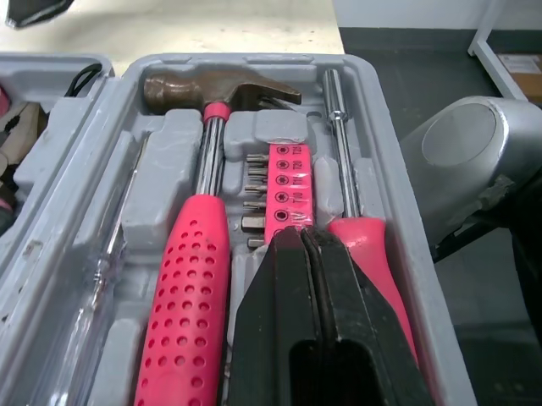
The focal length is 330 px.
Along the camera's viewing axis, how much farther is point column 296, row 70 than point column 374, row 145?
A) 1.1 cm
B) 2.3 cm

B) 2.3 cm

From the camera, how far is point column 96, row 178?
A) 22.4 cm
B) 3.2 cm
C) 11.7 cm
D) 6.2 cm

C) 11.7 cm

I'd like to know the distance between point column 25, row 81 and point column 66, row 309.
A) 6.1 cm
B) 13.1 cm
C) 28.0 cm
D) 2.9 cm

B) 13.1 cm

I need to know if point column 25, row 81 is closer than 9 cm to the camera.
A) No
B) Yes

A) No

am i right that point column 281, row 81 is further from camera than point column 66, row 309
A) No
B) Yes

B) Yes

